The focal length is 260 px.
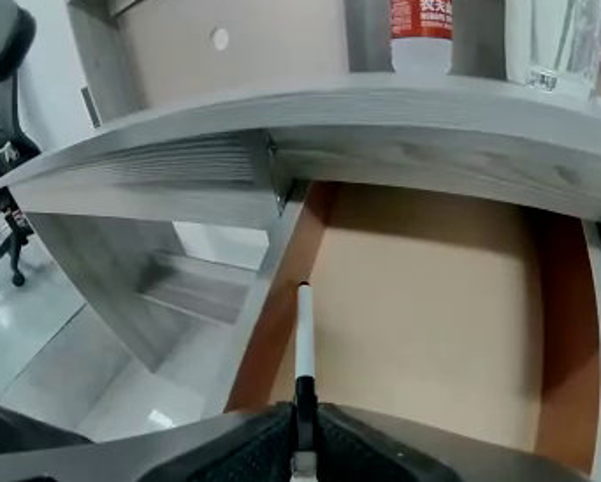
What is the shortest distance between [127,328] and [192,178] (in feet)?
2.385

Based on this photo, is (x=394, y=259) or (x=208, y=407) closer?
(x=208, y=407)

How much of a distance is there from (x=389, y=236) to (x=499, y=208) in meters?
0.101

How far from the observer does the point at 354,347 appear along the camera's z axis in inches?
6.24

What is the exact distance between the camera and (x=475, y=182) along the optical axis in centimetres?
12.7

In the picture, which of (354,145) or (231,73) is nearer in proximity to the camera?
(354,145)

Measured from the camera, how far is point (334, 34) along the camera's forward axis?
419mm

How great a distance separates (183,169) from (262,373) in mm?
140

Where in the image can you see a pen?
(304,345)

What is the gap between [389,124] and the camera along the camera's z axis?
73 mm

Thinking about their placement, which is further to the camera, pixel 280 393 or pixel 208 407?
pixel 280 393

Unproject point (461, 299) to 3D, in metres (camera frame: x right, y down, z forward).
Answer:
(0.108, 0.037, 0.159)

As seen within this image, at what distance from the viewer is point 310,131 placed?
13.7cm

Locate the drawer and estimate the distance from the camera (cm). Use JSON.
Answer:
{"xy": [440, 296], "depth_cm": 16.4}

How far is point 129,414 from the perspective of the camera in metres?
0.666

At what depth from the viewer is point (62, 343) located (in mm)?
594

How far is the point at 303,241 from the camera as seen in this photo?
0.566 ft

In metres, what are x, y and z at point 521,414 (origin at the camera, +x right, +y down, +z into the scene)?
(0.132, 0.099, 0.110)

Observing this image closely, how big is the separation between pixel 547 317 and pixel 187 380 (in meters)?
0.892
